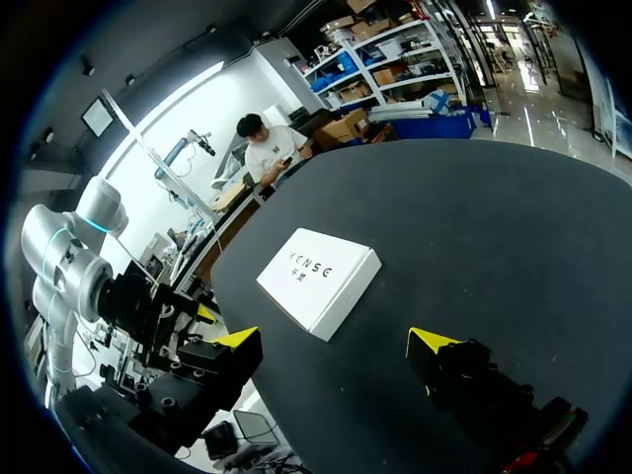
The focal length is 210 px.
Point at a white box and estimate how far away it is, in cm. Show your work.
Pixel: (319, 274)
Edges: (289, 314), (345, 241)
Apparent size = sqrt((345 - 289)**2 + (314 - 241)**2) = 92 px
Physical size ~ 14.2 cm
Depth = focal length * physical size / apparent size = 210 * 14.2 / 92 = 32.4 cm
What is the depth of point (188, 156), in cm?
225.9
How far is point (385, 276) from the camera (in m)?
0.296
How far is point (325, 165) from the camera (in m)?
0.747
